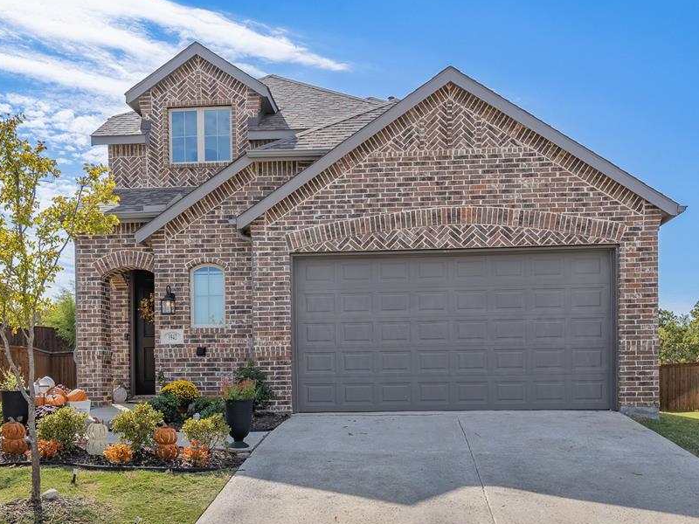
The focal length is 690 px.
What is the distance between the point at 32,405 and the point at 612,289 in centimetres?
881

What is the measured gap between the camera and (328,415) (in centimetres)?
1137

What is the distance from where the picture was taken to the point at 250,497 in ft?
23.5

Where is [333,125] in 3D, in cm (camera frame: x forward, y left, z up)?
(1393, 33, 274)

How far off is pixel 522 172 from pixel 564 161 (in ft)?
2.34

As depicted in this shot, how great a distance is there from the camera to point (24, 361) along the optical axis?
16816 mm

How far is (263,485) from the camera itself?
297 inches

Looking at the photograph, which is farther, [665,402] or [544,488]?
[665,402]

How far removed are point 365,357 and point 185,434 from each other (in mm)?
3865

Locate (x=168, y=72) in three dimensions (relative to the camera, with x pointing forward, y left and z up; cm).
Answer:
(1522, 398, 417)

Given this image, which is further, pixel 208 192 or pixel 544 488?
pixel 208 192

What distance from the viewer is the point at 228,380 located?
1248 cm

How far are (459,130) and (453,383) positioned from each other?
423 centimetres

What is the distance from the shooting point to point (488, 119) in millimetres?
11634

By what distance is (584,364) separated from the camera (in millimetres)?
11454

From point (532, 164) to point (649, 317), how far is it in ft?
10.3

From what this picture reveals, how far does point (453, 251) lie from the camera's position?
11574 millimetres

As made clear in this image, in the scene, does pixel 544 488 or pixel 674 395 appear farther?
pixel 674 395

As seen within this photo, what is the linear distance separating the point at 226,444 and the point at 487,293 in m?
5.06

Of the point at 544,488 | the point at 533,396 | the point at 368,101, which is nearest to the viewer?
the point at 544,488

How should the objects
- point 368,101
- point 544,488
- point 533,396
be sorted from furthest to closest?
1. point 368,101
2. point 533,396
3. point 544,488

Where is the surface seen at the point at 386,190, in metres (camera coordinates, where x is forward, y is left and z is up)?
(11.62, -0.62, 1.19)

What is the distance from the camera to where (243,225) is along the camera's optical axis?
11.7 m
